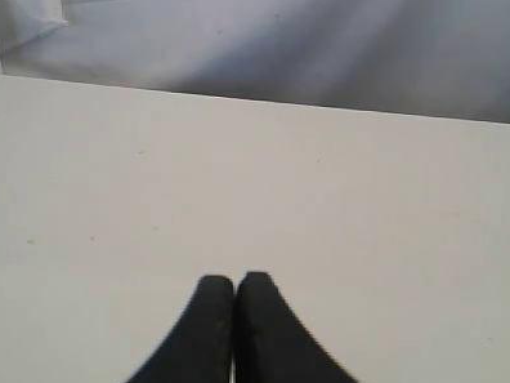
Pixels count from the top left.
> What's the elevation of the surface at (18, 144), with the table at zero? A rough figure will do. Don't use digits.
Zero centimetres
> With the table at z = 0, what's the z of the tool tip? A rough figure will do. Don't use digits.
Nineteen centimetres
